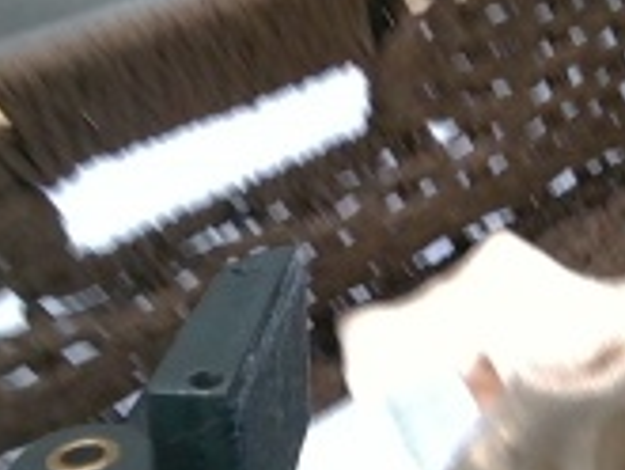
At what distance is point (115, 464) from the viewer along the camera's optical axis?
2.65 inches

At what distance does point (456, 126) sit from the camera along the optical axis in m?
0.217

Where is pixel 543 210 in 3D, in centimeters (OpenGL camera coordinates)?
(7.5, 0.8, -26.0)

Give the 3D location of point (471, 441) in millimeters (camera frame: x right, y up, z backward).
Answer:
(25, -32, -124)

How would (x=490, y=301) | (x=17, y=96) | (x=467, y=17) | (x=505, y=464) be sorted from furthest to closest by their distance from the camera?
(x=490, y=301)
(x=467, y=17)
(x=17, y=96)
(x=505, y=464)

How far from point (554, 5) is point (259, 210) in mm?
95

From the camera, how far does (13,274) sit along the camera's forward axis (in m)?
0.174

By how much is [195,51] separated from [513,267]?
0.377ft

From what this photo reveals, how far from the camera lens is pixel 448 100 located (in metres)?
0.210

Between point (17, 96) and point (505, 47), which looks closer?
point (17, 96)

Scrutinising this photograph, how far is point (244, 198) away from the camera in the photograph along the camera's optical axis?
0.197 meters

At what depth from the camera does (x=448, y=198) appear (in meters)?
0.229

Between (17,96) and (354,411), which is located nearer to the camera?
(17,96)

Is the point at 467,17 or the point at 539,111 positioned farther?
the point at 539,111

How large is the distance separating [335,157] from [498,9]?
2.18 inches

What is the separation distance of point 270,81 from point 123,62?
3.3 cm

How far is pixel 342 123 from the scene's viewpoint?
0.203m

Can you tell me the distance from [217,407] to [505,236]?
0.611 ft

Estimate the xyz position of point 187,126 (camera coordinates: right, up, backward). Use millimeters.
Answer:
(-25, 22, -176)

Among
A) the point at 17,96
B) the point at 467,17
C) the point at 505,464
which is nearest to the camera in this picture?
the point at 505,464

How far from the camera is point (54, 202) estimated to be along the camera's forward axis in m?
0.171

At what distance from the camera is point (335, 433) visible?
200 mm
